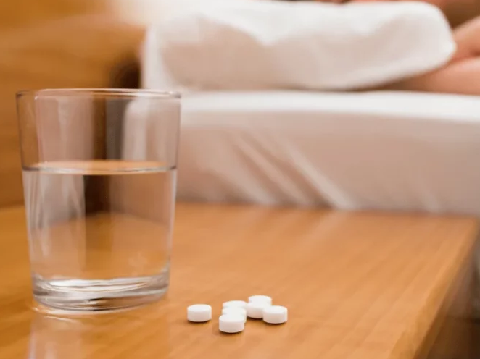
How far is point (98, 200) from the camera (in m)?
0.38
